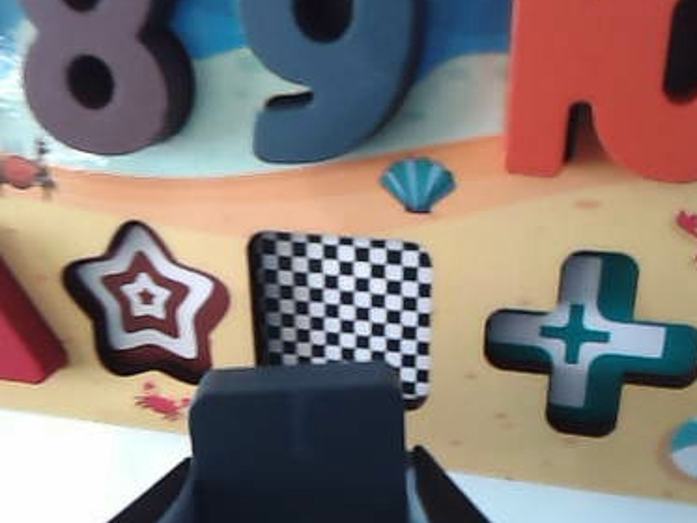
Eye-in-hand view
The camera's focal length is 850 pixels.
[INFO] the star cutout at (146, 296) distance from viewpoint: 17 cm
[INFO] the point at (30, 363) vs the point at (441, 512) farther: the point at (30, 363)
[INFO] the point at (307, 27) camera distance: 13 cm
